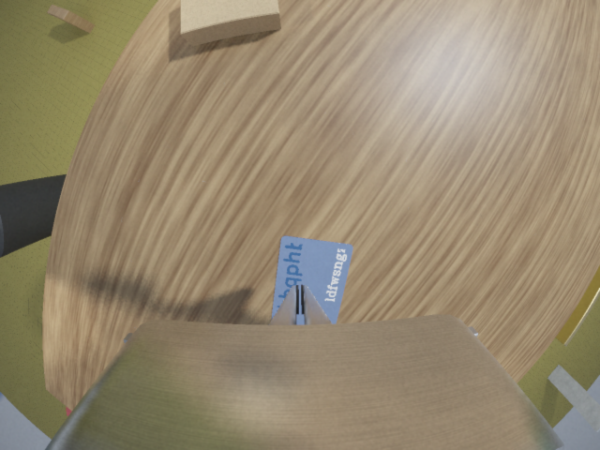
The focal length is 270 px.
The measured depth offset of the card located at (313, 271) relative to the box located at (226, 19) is 0.068 meters.
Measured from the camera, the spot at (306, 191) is 0.190 meters away.
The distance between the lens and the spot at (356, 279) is 0.207 meters.
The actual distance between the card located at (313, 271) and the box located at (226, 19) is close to 0.191 meters.
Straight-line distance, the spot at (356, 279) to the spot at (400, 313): 0.055 meters.
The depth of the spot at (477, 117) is 0.176 meters.
